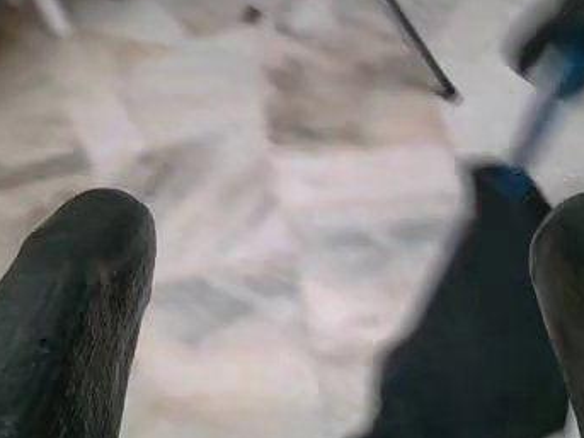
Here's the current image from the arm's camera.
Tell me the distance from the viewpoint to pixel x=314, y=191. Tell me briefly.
Judging by eye, pixel x=314, y=191 is 1.036 metres from the camera.
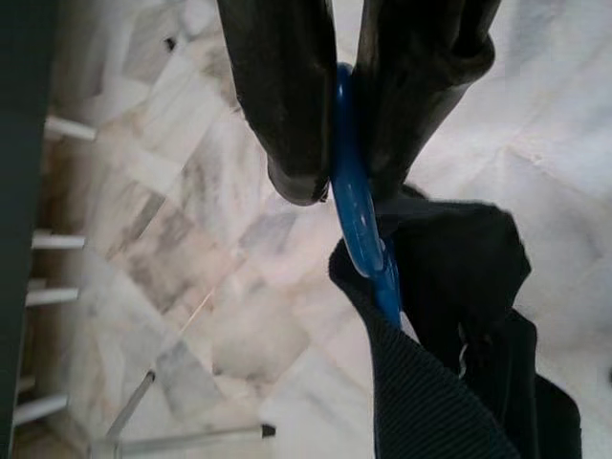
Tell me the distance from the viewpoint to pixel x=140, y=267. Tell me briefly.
Judging by eye, pixel x=140, y=267 is 1.059 metres from the camera.
